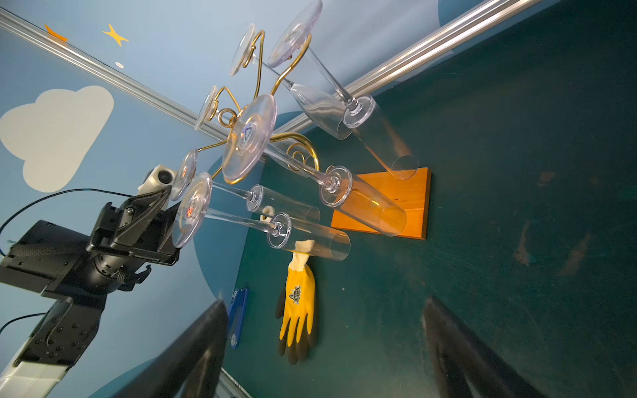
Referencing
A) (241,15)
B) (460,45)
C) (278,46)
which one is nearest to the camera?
(278,46)

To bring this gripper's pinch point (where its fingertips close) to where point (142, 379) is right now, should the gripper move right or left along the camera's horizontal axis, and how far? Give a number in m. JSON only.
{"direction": "left", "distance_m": 0.047}

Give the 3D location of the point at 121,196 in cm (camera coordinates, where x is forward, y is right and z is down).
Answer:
(67.3, -59.8, 3.2)

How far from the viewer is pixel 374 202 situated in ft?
0.931

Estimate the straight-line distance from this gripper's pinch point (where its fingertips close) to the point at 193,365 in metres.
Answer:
0.048

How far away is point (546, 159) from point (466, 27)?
9.87 inches

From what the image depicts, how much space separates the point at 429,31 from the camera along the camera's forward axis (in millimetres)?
452

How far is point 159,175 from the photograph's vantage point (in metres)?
0.308

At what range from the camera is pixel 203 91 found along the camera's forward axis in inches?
28.16

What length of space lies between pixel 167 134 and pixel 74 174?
0.260 meters

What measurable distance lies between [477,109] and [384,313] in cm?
37.1

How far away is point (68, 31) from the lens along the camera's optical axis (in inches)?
23.01

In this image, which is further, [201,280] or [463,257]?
[201,280]

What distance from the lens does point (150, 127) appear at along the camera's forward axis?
75.1cm

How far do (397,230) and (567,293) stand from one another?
0.645 ft

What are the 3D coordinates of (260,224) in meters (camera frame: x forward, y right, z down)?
(0.274, -0.071, 0.044)

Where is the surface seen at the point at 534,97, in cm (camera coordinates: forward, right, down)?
(33.8, 32.7, -12.5)

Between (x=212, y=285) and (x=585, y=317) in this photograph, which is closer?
(x=585, y=317)

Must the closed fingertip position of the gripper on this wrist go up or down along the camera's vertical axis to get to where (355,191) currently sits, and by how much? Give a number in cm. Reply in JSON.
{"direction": "up", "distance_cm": 4.5}

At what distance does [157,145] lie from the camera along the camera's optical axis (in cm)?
75.7

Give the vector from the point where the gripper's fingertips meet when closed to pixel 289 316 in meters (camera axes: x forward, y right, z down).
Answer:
(0.421, -0.070, 0.232)

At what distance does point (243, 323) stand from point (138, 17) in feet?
2.616

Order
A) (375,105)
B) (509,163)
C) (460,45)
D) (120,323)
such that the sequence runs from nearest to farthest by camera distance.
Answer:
(375,105) < (509,163) < (460,45) < (120,323)

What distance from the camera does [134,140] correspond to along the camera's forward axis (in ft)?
2.349

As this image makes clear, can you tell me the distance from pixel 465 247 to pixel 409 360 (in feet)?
0.595

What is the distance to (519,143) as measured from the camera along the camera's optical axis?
33.2 centimetres

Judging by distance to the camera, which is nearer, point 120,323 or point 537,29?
point 537,29
